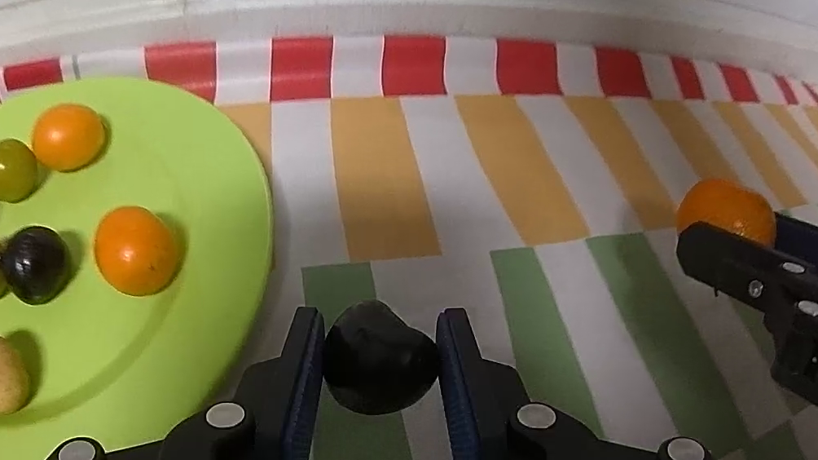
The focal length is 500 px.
Tallying items from right to left across the image, does the orange at pixel 724,209 get tallied before the dark plum? Answer: yes
Counting objects from the left edge of the photo, would the dark plum be counted before the orange at pixel 724,209? Answer: yes
